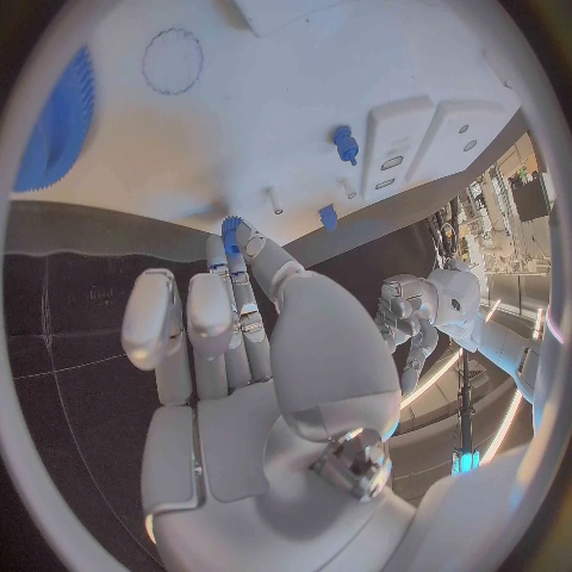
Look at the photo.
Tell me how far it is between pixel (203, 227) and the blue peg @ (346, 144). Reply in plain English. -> Best guess: 135mm.
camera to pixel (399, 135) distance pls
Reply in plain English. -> I'd say 82mm.
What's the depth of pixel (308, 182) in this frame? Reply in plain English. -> Its depth is about 136mm.
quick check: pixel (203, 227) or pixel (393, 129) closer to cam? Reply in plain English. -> That would be pixel (393, 129).
